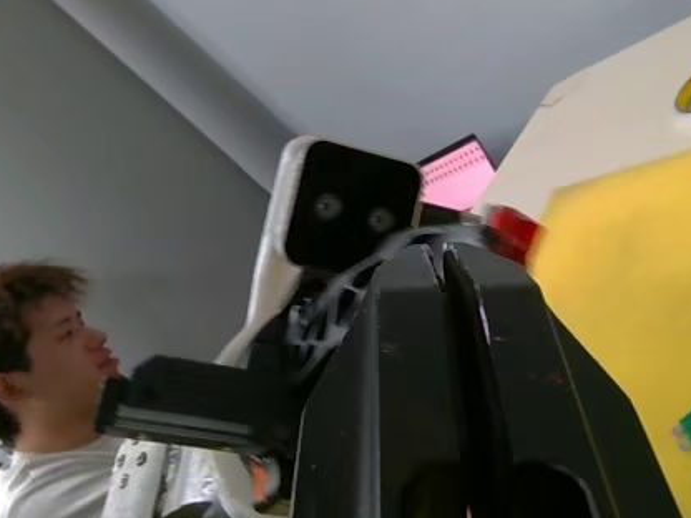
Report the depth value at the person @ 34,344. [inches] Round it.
35in
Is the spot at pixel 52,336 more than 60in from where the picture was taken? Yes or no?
no
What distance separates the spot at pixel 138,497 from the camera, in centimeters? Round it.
26cm
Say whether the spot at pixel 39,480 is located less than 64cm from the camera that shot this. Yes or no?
no
